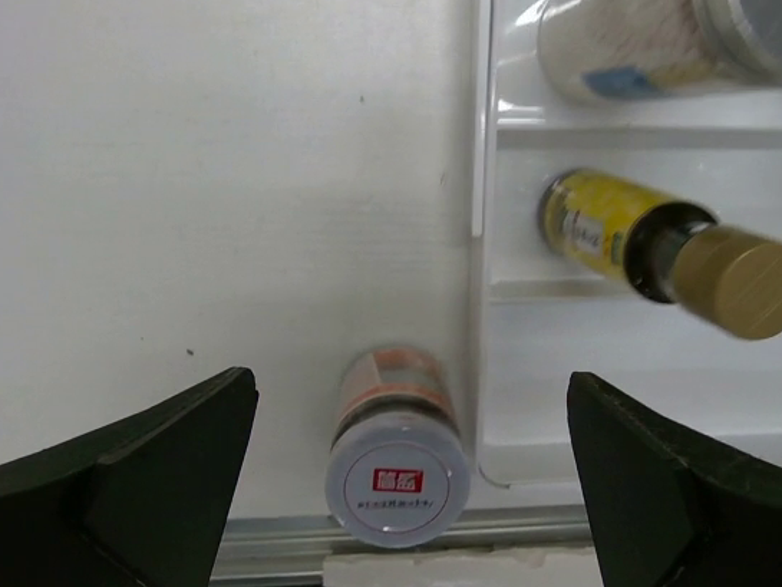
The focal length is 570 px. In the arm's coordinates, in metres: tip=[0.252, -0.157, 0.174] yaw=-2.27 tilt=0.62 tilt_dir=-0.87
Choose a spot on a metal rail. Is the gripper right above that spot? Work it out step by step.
Metal rail: at (528, 527)
Where the gripper would land: (386, 271)
Gap right in the image ≈ 0.088 m
Gap up in the image ≈ -0.172 m
Image right, in the arm's axes = (cos(yaw), sin(yaw)) = (cos(-2.27), sin(-2.27)) = (-0.644, -0.765)
Image up, in the arm's axes = (-sin(yaw), cos(yaw)) = (0.765, -0.644)
Move = gap right × image right + gap up × image up = 0.088 × (-0.644, -0.765) + (-0.172) × (0.765, -0.644) = (-0.188, 0.043) m
Target = tip + move = (0.252, -0.157) + (-0.188, 0.043) = (0.064, -0.114) m
Length of the move = √((-0.188)² + 0.043²) = 0.193 m
Lined up (within 0.02 m)? 0.193 ≥ 0.02, so no
